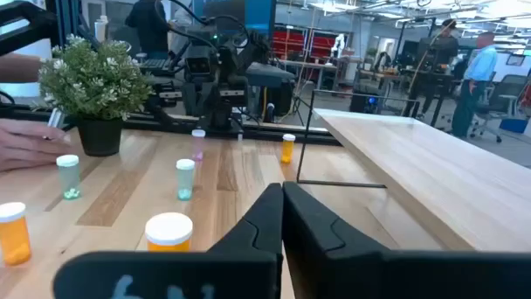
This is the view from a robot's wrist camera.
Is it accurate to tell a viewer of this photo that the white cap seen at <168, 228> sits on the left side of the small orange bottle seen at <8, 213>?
No.
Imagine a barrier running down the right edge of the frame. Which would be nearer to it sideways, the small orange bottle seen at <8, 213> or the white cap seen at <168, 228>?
The white cap.
